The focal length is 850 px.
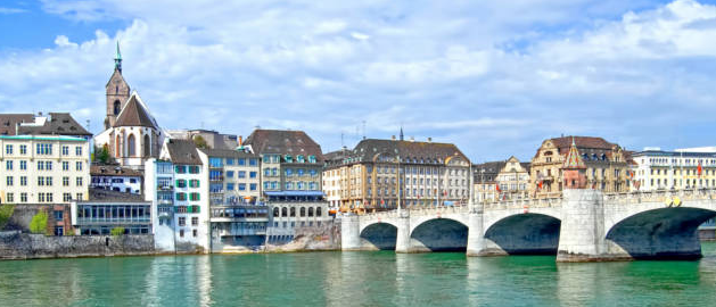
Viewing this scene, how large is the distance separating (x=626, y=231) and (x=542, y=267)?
25.5ft

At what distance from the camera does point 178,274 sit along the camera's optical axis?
231 ft

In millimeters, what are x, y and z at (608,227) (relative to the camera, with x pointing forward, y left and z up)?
(68687, -20079, -5978)

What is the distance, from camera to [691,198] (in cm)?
6022

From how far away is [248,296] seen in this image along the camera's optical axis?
5457 cm

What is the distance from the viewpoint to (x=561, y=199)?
7261cm

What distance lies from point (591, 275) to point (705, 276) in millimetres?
7834

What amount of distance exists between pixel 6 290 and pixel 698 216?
171ft

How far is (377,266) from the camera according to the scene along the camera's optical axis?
257 feet

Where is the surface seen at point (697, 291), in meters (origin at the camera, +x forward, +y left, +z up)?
(51.92, -20.55, -8.38)

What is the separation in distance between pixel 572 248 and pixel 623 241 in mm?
4598

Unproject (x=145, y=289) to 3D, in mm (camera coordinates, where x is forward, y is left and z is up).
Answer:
(58764, 14704, -9393)

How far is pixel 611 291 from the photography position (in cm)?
5252

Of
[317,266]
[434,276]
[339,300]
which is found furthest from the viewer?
[317,266]

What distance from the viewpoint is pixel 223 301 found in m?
51.6

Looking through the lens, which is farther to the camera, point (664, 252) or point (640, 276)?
point (664, 252)

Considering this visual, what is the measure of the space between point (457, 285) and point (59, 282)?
29.6m

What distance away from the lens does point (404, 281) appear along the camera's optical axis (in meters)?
63.0

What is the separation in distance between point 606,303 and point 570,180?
24392mm

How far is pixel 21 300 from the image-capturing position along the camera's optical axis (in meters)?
52.1

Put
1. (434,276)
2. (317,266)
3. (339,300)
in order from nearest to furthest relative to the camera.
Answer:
(339,300) < (434,276) < (317,266)

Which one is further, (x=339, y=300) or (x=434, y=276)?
(x=434, y=276)
